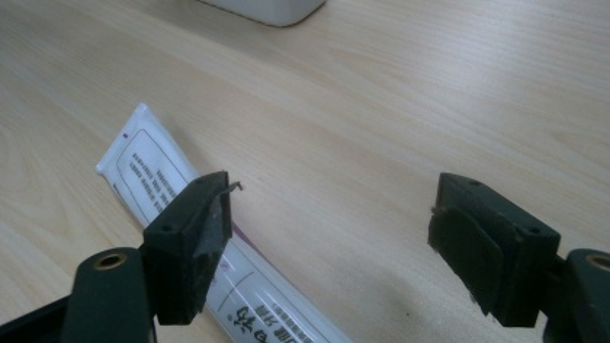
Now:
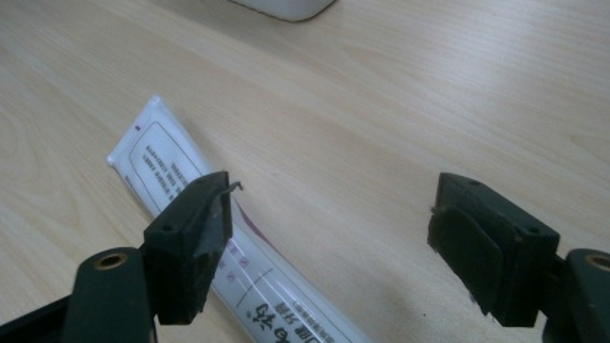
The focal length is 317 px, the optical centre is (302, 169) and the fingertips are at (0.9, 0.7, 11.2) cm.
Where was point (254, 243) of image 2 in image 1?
[237, 247]
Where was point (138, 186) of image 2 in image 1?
[125, 194]
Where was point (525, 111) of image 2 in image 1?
[508, 109]
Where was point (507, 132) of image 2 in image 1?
[491, 132]
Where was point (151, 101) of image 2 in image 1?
[138, 108]
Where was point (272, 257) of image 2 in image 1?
[254, 260]
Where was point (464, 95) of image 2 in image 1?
[448, 95]
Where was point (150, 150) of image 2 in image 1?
[136, 157]
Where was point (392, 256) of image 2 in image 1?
[377, 256]
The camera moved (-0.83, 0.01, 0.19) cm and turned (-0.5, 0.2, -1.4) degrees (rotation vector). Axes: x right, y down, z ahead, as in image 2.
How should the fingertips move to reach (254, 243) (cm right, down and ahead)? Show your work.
In image 1: (237, 247)
Lens distortion: small
With the camera's turn undone = (237, 247) rotated by (0.5, -0.2, 1.4) degrees = (234, 243)
Parallax in x = 234 − 254 = -20 px
Pixels from centre = 234 − 302 = -68 px
Depth = (focal length × move right − pixels from centre × move ahead) / parallax = (317 × (-0.83) − (-68) × 0.19) / (-20) = (-263.11 − (-12.92)) / (-20) = -250.19 / (-20) = 12.5 cm
Right of the camera = (x − centre x) × depth / focal length = (254 − 302) × 12.5 / 317 = -1.9 cm
Down from the camera = (y − centre y) × depth / focal length = (243 − 169) × 12.5 / 317 = 2.9 cm
Offset = (right, down, depth) − fingertips = (-1.9, 2.9, 12.5) − (0.9, 0.7, 11.2) = (-2.8, 2.2, 1.3) cm
Between the fingers? no
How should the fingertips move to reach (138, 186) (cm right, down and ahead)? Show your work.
In image 1: (125, 194)
Lens distortion: small
With the camera's turn undone = (125, 194) rotated by (0.5, -0.2, 1.4) degrees = (123, 187)
Parallax in x = 123 − 138 = -15 px
Pixels from centre = 123 − 302 = -179 px
Depth = (focal length × move right − pixels from centre × move ahead) / parallax = (317 × (-0.83) − (-179) × 0.19) / (-15) = (-263.11 − (-34.01)) / (-15) = -229.1 / (-15) = 15.3 cm
Right of the camera = (x − centre x) × depth / focal length = (138 − 302) × 15.3 / 317 = -7.9 cm
Down from the camera = (y − centre y) × depth / focal length = (186 − 169) × 15.3 / 317 = 0.8 cm
Offset = (right, down, depth) − fingertips = (-7.9, 0.8, 15.3) − (0.9, 0.7, 11.2) = (-8.8, 0.1, 4.1) cm
Between the fingers? no
